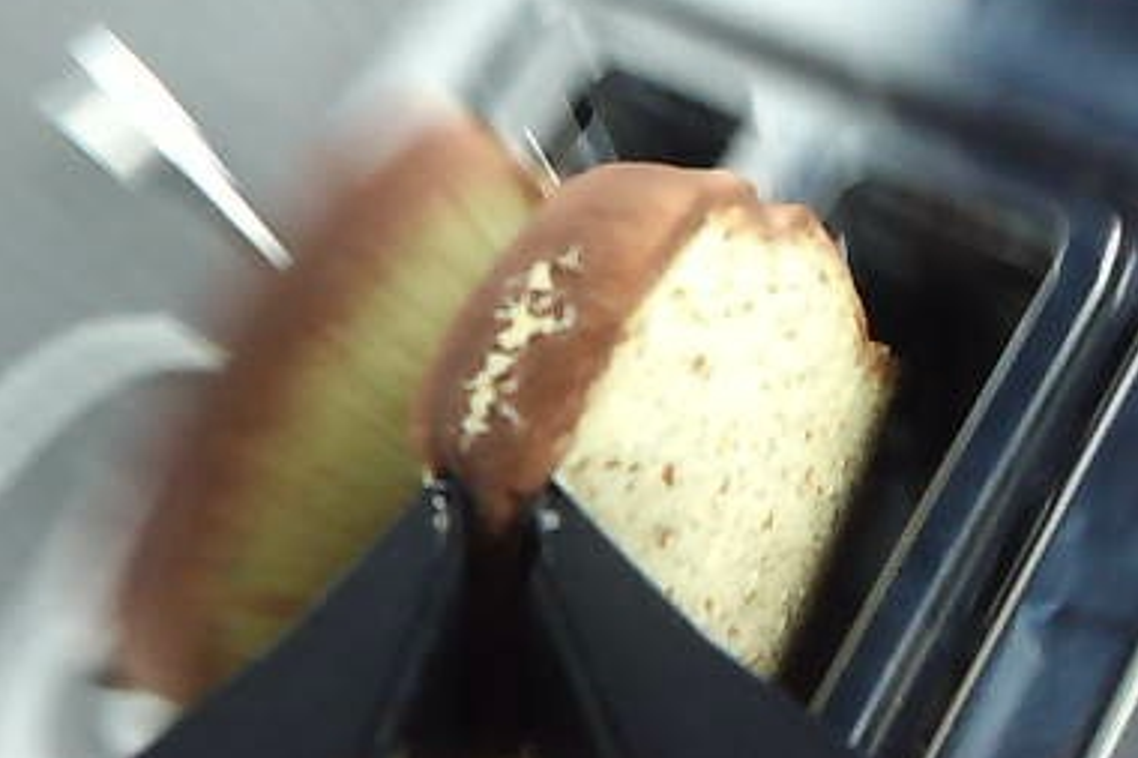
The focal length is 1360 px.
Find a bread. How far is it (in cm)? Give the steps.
Pixel: (285, 471)
Edges: (169, 695), (472, 120)
Span in the image = √((472 − 169)² + (695 − 120)²) = 650 px
Real span ≈ 10.9 cm
Distance from the camera = focal length × real span / span in the image = 1360 × 10.9 / 650 = 22.8 cm
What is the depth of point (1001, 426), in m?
0.221
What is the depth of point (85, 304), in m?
0.516
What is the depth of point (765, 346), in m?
0.168
